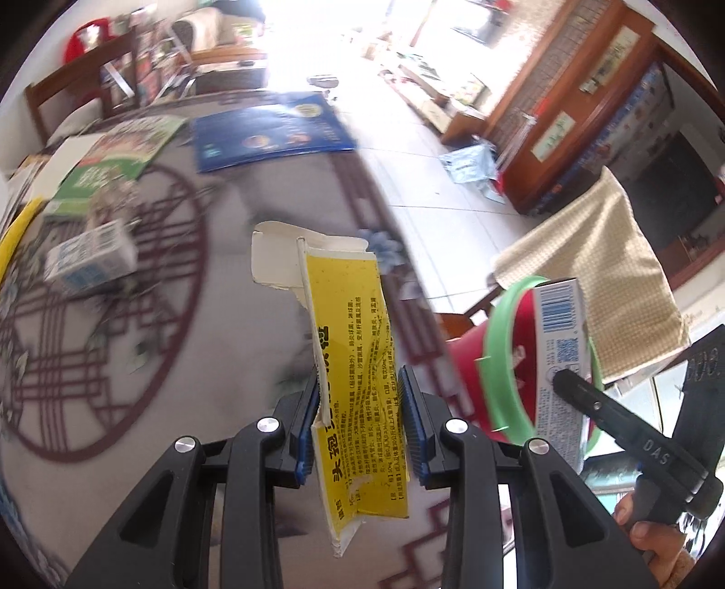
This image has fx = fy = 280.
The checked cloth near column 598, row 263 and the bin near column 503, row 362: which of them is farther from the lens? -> The checked cloth
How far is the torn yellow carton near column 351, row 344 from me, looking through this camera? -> 10.0 centimetres
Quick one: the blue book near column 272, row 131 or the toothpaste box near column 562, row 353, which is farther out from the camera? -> The blue book
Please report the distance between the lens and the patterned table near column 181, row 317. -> 22.5 centimetres
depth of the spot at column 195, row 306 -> 23.4 centimetres
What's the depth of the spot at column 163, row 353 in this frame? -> 20.6 centimetres
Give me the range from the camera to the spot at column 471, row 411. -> 26.6 centimetres
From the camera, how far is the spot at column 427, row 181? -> 173.6 centimetres
